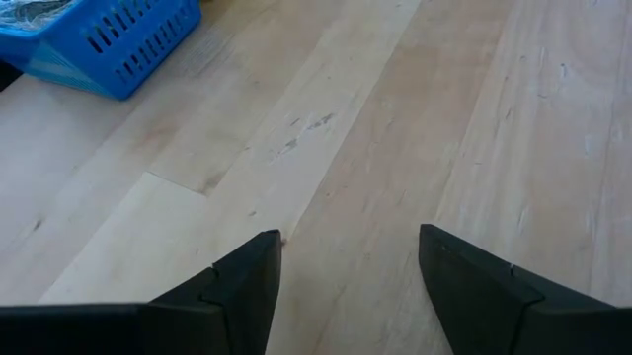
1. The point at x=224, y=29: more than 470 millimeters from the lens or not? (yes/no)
no
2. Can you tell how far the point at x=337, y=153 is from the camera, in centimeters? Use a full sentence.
Measured from the camera, the point at x=337, y=153 is 14.0 centimeters away.
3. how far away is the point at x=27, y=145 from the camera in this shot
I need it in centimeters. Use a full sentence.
Seen from the camera, the point at x=27, y=145 lies at a depth of 20.8 centimeters.
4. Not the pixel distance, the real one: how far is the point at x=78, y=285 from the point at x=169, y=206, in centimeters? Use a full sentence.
The vector from the point at x=78, y=285 to the point at x=169, y=206 has a length of 5.0 centimeters.
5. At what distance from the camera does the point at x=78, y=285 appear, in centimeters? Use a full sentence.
Relative to the camera, the point at x=78, y=285 sits at a depth of 13.8 centimeters.
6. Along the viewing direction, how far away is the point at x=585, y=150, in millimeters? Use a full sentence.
The point at x=585, y=150 has a depth from the camera of 113 millimeters.
